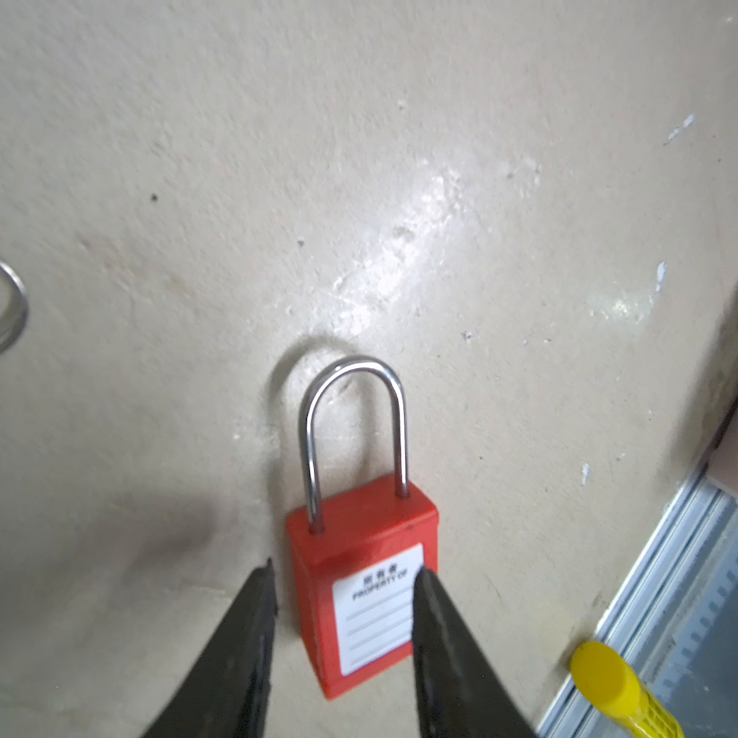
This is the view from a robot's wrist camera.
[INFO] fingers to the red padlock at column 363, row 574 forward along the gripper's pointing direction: 1.0 cm
